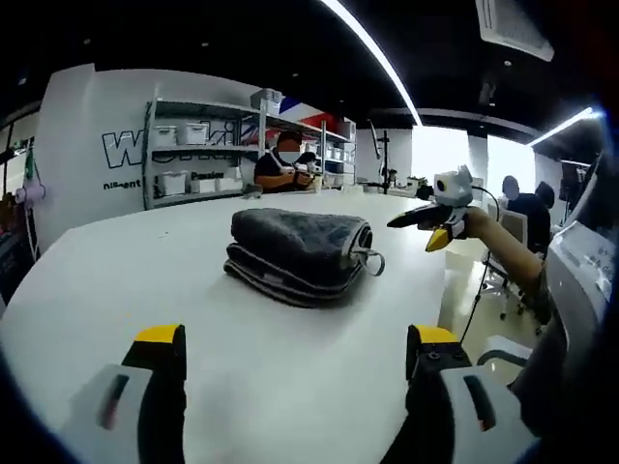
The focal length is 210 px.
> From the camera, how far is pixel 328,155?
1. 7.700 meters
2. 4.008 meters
2
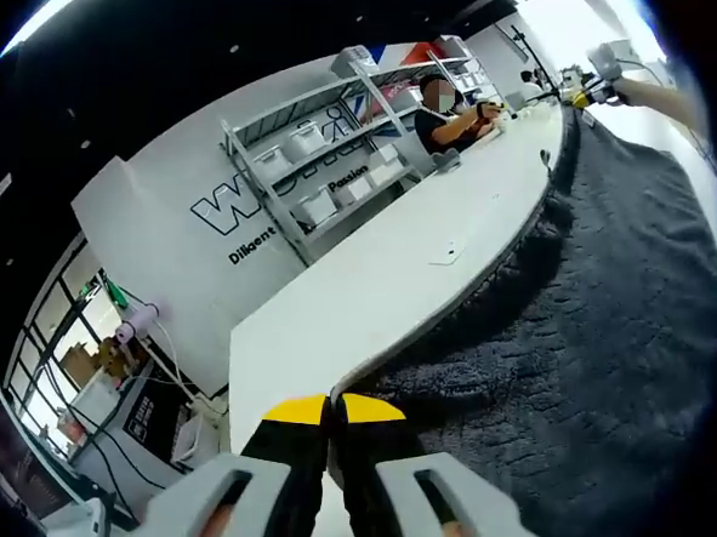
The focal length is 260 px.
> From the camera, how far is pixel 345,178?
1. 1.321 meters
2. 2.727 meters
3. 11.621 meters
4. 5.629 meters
2
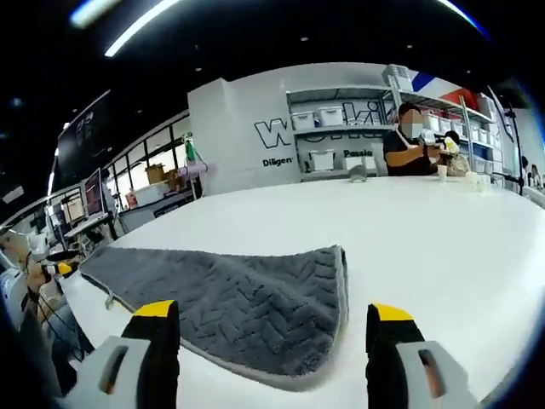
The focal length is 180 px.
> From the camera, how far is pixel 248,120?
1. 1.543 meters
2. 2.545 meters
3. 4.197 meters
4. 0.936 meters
2
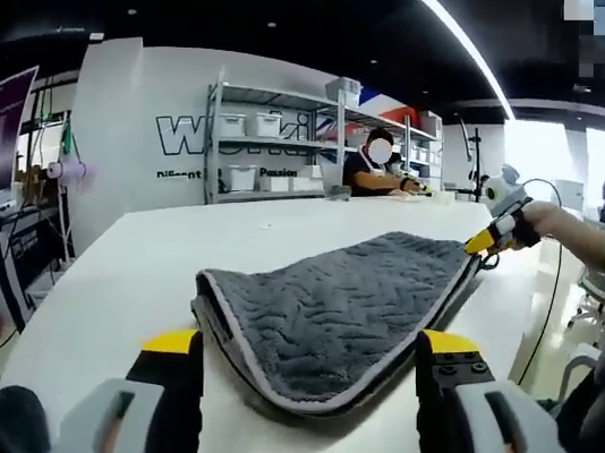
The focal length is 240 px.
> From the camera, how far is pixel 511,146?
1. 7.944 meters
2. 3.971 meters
2
